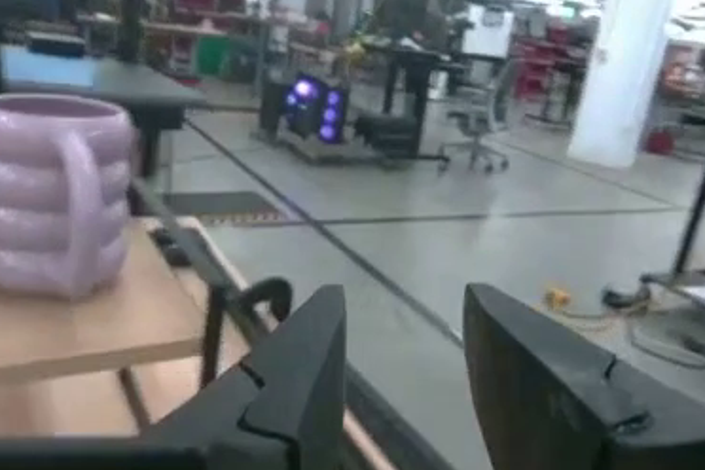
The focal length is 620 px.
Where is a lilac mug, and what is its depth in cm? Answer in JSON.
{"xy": [54, 141], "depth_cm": 32.2}
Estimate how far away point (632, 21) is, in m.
4.930
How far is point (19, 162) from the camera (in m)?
0.325
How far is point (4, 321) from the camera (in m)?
0.325
